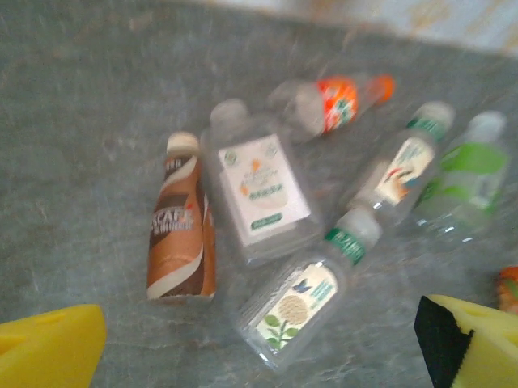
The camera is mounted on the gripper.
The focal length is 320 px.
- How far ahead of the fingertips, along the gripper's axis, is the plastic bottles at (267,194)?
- That'd be 19.5 centimetres.
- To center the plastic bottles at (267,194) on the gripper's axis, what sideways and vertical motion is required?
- Move 0.7 centimetres right and 5.5 centimetres down.
